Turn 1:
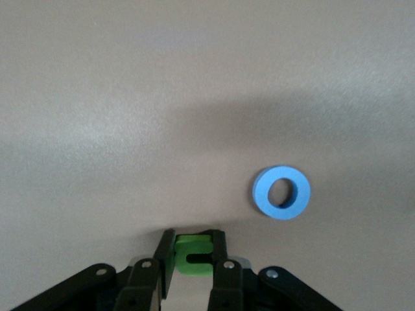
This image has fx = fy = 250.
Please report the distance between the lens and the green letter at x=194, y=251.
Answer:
14.7 cm.
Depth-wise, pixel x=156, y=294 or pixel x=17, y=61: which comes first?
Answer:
Pixel x=156, y=294.
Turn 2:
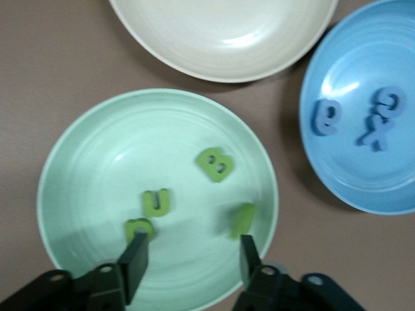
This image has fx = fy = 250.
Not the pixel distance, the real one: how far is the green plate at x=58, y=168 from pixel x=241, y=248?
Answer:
15.9 cm.
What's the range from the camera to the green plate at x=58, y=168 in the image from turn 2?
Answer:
20.3 cm.
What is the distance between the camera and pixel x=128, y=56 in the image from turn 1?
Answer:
14.7 cm.
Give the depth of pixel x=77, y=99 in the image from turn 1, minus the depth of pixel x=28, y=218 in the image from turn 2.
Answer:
-7.4 cm.
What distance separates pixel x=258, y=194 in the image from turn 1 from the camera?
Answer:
14.6 cm.
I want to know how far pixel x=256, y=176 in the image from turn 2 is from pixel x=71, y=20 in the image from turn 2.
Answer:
21.0 cm.
